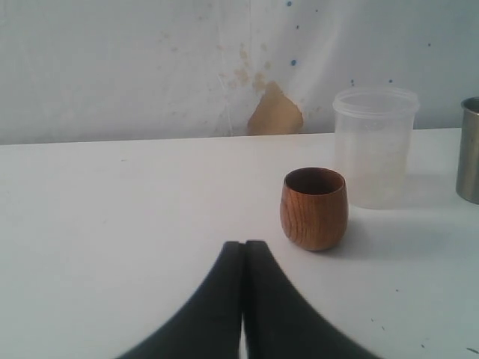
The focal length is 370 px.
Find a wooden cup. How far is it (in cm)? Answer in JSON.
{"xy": [314, 208], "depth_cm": 38.2}
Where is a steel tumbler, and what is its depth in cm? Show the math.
Pixel: (469, 149)
Opposite edges: (467, 99), (467, 200)
Size in pixels = 200 - 99 = 101 px
Actual size ≈ 13.2 cm
Depth = focal length · actual size / size in pixels = 370 · 13.2 / 101 = 48.4 cm
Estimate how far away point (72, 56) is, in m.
0.720
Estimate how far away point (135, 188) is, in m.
0.576
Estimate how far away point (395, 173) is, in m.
0.482
